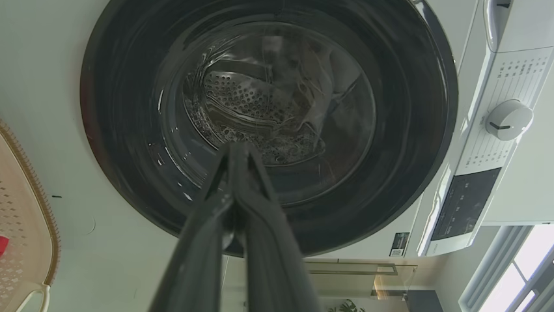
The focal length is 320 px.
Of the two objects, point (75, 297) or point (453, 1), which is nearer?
point (453, 1)

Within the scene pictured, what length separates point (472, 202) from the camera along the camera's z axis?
58.1cm

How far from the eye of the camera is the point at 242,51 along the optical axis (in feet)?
1.388

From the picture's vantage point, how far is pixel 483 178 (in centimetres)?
54.7

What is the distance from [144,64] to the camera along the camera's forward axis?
0.374 metres

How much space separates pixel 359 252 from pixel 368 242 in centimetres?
2.7

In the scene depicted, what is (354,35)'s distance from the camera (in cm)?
36.8

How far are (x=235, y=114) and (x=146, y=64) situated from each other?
0.516ft

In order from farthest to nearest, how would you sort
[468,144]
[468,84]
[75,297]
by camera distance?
[75,297] > [468,144] > [468,84]

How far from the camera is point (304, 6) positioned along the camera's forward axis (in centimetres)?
35.0

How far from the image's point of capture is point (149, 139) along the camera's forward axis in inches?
17.10

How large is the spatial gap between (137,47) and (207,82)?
4.57 inches

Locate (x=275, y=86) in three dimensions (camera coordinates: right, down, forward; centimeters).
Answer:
(-0.3, -10.0, 45.9)

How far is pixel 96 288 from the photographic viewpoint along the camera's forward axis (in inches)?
32.47

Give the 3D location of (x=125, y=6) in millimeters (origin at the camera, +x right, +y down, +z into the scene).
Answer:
(-166, -166, 324)

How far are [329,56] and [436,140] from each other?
16.4cm

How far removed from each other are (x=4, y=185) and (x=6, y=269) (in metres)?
0.136

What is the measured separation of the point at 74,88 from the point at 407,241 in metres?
0.612

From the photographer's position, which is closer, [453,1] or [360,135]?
[453,1]

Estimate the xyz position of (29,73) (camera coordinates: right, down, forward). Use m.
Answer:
(-0.339, -0.113, 0.386)

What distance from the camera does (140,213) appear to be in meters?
0.540

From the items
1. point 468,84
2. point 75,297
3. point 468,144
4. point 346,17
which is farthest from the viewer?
point 75,297

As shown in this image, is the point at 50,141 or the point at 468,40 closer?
the point at 468,40
